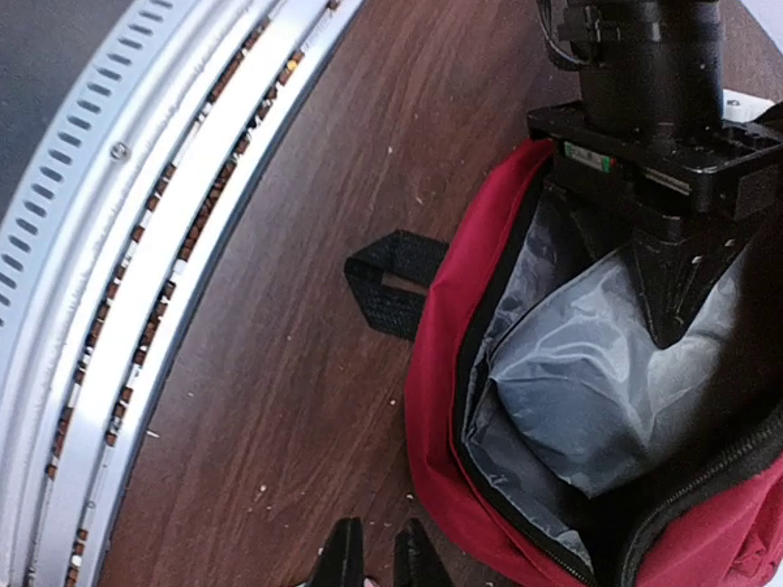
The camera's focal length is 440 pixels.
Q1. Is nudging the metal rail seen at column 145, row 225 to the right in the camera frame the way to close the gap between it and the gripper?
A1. Yes

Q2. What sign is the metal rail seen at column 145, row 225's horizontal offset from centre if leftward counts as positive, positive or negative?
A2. Positive

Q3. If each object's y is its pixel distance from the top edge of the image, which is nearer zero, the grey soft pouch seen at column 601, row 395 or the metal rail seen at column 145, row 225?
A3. The metal rail

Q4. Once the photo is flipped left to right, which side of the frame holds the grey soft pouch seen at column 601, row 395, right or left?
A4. Left

